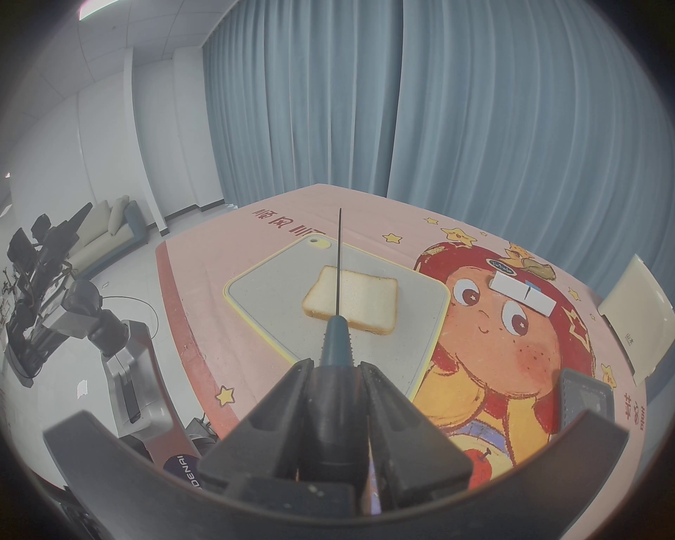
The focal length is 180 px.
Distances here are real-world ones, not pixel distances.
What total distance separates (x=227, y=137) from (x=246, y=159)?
23.53 inches

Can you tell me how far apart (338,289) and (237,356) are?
0.423 feet

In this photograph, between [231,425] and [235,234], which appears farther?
[235,234]

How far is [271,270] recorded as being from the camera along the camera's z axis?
0.256 meters

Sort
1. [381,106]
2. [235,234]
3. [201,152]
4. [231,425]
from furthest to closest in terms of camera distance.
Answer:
[201,152] > [381,106] > [235,234] > [231,425]

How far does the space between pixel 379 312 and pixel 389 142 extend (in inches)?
39.22

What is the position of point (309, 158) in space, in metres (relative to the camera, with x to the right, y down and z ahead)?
(-0.208, -0.836, 1.230)

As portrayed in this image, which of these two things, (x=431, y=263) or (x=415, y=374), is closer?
(x=415, y=374)

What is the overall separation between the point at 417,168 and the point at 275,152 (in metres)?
1.286

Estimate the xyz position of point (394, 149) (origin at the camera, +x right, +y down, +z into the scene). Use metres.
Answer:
(0.291, -0.614, 0.802)

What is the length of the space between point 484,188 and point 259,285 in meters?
0.970

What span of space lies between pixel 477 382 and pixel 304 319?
0.188m

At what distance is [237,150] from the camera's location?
5.988 ft

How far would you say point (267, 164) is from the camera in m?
1.603

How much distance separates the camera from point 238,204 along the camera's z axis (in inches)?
99.53

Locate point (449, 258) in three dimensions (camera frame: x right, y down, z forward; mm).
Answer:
(193, -20, 286)

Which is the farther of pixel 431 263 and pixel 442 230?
pixel 442 230

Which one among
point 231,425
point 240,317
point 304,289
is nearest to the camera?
point 231,425

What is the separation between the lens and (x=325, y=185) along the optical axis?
2.100 ft

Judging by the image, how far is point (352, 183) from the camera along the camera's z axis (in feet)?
3.636

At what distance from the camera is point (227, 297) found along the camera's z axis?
8.41 inches

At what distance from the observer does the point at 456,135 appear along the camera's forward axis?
635mm

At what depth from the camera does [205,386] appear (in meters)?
0.128
